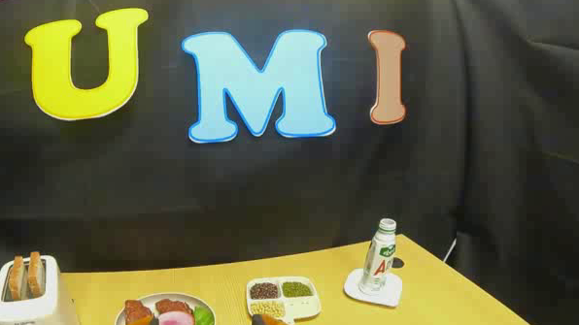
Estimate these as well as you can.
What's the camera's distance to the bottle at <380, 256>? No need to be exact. 67 cm
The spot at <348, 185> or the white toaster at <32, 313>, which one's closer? the white toaster at <32, 313>
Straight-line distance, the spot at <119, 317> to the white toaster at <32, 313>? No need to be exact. 21 cm
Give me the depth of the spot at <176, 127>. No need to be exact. 67 cm
